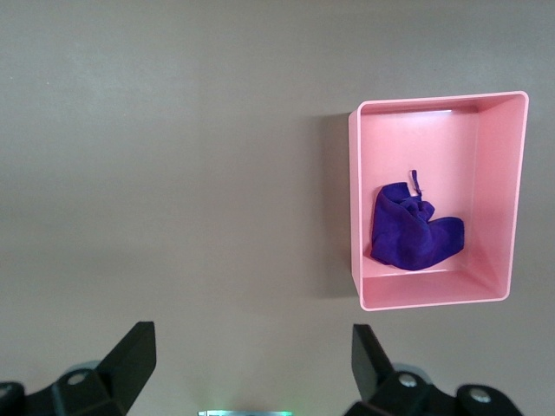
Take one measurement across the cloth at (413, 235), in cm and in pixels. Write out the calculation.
Actual size ~ 16.8 cm
Opposite edges: (376, 195), (439, 263)
Apparent size = sqrt((439 - 376)**2 + (263 - 195)**2) = 93 px
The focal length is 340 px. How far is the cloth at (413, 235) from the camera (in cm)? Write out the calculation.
Distance from the camera = focal length * actual size / apparent size = 340 * 16.8 / 93 = 61.4 cm
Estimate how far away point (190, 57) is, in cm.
53.3
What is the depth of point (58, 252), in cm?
60.2
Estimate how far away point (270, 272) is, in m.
0.62
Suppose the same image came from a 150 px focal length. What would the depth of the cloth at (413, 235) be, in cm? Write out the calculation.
Distance from the camera = focal length * actual size / apparent size = 150 * 16.8 / 93 = 27.1 cm
